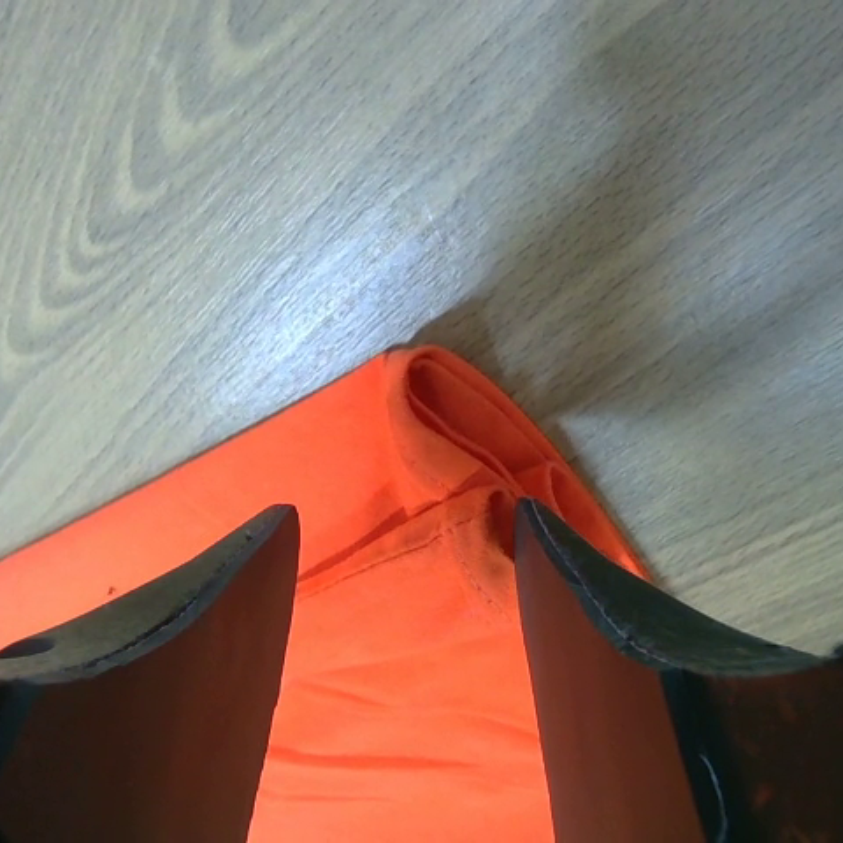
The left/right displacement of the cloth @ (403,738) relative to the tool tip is 0.3 centimeters to the left.
